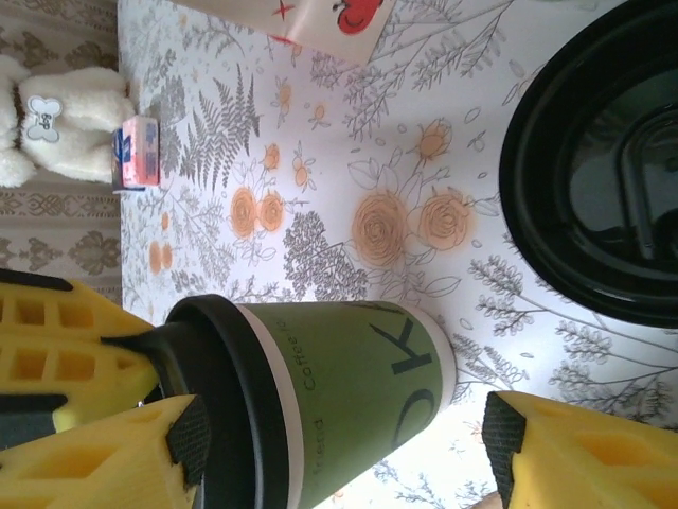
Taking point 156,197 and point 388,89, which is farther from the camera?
point 156,197

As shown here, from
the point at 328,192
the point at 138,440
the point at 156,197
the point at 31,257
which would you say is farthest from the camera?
the point at 31,257

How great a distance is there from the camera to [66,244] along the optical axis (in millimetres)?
611

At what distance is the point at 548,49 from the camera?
158 mm

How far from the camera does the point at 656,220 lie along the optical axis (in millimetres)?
119

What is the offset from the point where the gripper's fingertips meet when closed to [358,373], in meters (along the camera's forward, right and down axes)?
(0.052, 0.005, 0.006)

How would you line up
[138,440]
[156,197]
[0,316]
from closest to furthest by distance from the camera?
[138,440]
[0,316]
[156,197]

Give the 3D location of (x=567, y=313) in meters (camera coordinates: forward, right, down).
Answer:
(0.156, 0.086, 0.023)

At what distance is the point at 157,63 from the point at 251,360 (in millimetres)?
465

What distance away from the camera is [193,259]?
409 millimetres

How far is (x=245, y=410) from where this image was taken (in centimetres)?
11.6

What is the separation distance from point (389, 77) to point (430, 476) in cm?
20.5

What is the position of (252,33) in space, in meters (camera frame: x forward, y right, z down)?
(0.314, -0.068, -0.169)

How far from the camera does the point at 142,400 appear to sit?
14.3 cm

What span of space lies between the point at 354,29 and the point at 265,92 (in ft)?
0.38

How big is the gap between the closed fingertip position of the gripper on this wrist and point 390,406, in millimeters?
66

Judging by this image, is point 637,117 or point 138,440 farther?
point 637,117

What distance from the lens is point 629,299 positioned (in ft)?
0.36

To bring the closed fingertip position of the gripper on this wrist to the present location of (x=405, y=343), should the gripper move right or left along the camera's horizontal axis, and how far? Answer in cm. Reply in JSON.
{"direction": "right", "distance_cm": 2.5}

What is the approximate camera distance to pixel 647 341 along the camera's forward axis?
0.452ft

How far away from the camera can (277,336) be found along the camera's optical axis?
13.3 centimetres

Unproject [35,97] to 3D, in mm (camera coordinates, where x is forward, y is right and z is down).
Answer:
(478, -358, -183)

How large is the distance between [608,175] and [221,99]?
1.022 ft

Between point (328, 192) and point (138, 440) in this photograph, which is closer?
point (138, 440)

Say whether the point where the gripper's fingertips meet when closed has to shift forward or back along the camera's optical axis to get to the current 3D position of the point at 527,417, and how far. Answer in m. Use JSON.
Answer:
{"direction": "back", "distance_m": 0.018}

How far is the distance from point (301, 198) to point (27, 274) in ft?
0.55
